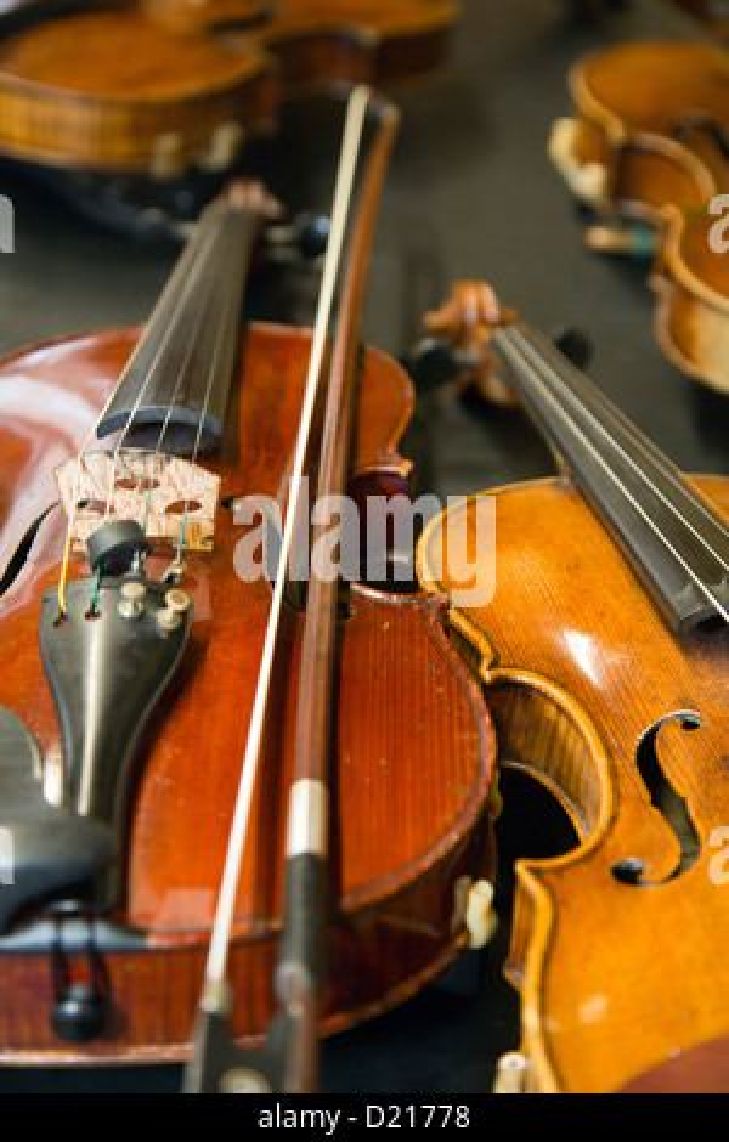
What's the spatial distance between the violin f-hole at (664, 807) and the spot at (450, 793)? Straight line: 7.1 centimeters.
What's the spatial distance between the spot at (115, 863) and the spot at (35, 657)? Straight line: 7.9 centimeters.
Judge whether the spot at (35, 657) lies more than 100 centimeters away from the camera. Write 1 for yes and 0 for no. 0
How much distance separates the camera from the violin f-hole at (664, 807)? Approximately 51.7 centimeters.
depth of the spot at (47, 725) That's 48.4 centimeters.
Depth of the spot at (115, 863) from the viewer? About 45.4 centimeters.
